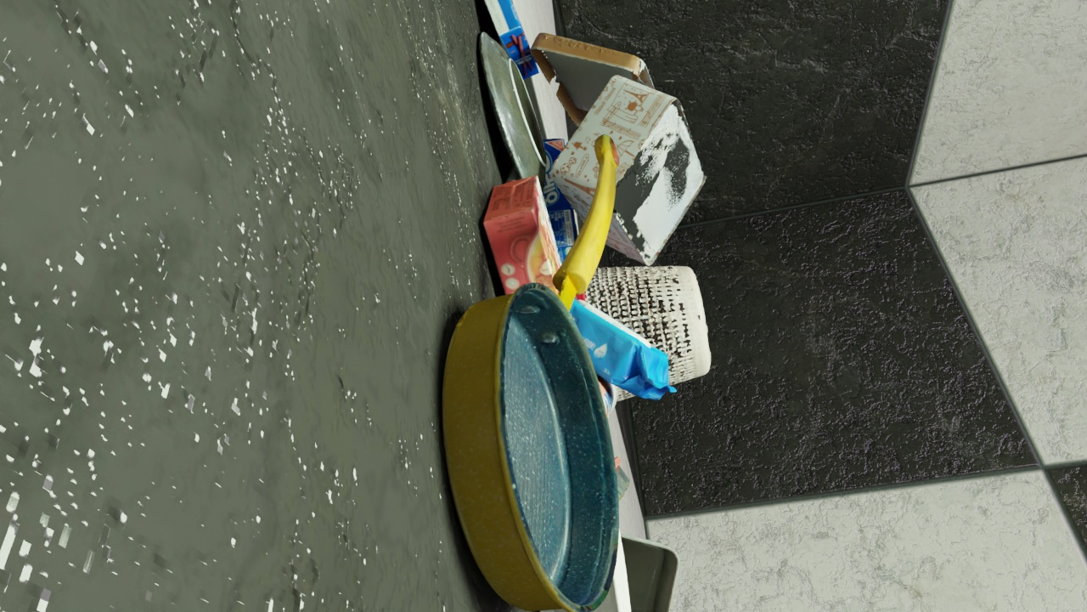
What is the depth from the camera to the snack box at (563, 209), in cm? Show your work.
Opposite edges: (545, 139), (567, 253)
Real span parallel to the image plane ~ 13.3 cm
Apparent span = sqrt((567 - 545)**2 + (253 - 139)**2) = 116 px
Focal length ~ 780 px
Distance from the camera = focal length * real span / apparent span = 780 * 13.3 / 116 = 89.4 cm
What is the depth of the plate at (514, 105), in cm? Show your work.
Opposite edges: (487, 33), (534, 176)
Real span parallel to the image plane ~ 15.5 cm
Apparent span = sqrt((534 - 487)**2 + (176 - 33)**2) = 151 px
Distance from the camera = focal length * real span / apparent span = 780 * 15.5 / 151 = 80.1 cm
